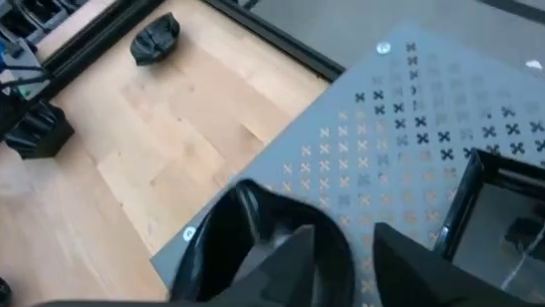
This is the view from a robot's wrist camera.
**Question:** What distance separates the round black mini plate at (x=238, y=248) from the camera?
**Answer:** 156 mm

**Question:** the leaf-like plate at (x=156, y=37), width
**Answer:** 84 mm

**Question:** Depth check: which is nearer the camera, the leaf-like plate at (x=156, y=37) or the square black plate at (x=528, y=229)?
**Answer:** the square black plate

